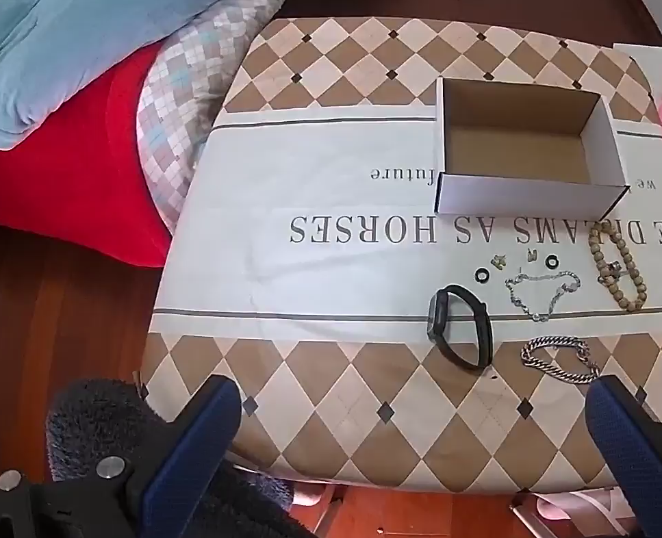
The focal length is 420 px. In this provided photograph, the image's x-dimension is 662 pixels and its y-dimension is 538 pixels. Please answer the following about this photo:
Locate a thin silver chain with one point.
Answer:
(541, 291)

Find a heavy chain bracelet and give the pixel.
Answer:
(560, 360)

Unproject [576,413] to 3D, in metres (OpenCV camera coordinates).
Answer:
(0.210, 0.131, 0.307)

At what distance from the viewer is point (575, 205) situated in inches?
13.44

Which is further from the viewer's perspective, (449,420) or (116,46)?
(116,46)

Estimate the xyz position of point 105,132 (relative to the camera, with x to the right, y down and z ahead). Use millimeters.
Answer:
(-309, -174, 484)

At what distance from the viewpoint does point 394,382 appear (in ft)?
1.139

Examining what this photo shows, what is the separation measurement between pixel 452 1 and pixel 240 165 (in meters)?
1.154

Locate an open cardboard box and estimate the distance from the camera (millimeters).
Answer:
[528,148], 406 millimeters

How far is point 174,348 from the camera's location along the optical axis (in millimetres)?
390

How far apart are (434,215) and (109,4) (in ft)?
1.669

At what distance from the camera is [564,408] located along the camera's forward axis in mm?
311

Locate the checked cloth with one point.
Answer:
(338, 406)

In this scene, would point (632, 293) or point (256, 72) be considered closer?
point (632, 293)

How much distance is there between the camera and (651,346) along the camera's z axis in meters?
0.312

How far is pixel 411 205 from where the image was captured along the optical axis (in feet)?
1.329

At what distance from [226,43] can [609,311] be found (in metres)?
0.610

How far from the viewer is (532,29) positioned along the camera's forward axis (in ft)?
3.520

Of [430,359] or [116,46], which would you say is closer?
[430,359]

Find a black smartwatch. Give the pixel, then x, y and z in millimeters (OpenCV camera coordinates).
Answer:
[460,326], at (113, 51, 356)

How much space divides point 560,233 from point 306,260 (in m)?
0.251

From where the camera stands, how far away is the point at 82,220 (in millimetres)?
656
